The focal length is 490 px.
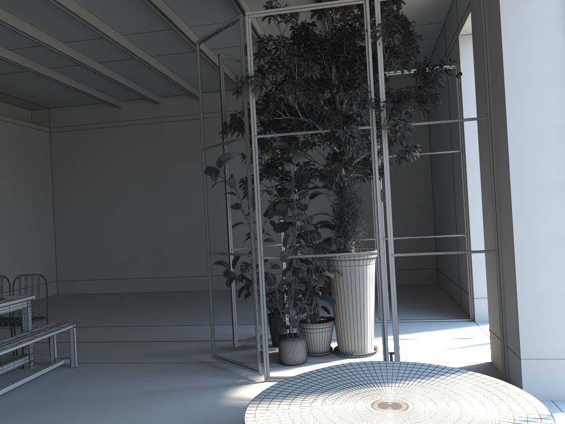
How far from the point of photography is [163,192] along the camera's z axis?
428 inches

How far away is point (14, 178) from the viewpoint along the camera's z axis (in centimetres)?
1015

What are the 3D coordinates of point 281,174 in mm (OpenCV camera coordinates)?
(-9, -420, 5433)

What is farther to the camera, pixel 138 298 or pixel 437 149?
pixel 138 298

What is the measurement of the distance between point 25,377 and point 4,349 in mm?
572

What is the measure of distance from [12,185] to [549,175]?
991 centimetres

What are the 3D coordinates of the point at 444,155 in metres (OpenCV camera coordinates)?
(2.69, -0.93, 8.09)

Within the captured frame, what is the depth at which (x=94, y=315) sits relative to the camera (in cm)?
838

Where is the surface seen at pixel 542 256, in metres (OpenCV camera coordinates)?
(1.98, 0.34, 3.73)

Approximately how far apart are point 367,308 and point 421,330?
4.53 ft

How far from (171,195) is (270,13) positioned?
6927mm

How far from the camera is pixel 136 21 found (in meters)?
6.81

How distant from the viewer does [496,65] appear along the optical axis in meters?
3.98

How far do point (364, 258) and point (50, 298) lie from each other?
27.2 feet

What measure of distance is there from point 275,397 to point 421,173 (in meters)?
7.66

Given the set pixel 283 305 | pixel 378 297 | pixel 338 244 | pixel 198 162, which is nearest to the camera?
pixel 338 244

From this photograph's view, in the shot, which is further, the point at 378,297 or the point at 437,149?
the point at 437,149

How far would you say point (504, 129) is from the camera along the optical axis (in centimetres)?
386

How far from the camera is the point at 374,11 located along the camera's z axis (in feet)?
15.1

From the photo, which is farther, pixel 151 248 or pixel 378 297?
pixel 151 248

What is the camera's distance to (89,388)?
4.57 meters

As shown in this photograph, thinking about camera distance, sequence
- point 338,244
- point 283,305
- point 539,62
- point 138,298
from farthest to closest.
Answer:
1. point 138,298
2. point 283,305
3. point 338,244
4. point 539,62

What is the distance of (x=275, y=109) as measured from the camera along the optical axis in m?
4.49
